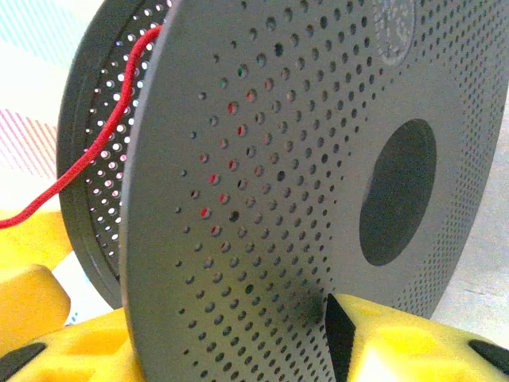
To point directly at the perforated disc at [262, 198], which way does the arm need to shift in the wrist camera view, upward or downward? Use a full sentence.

The gripper, to aim squarely at the perforated disc at [262, 198], must move in the image up.

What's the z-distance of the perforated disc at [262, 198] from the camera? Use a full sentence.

Looking through the camera, the perforated disc at [262, 198] is about 7 cm away.

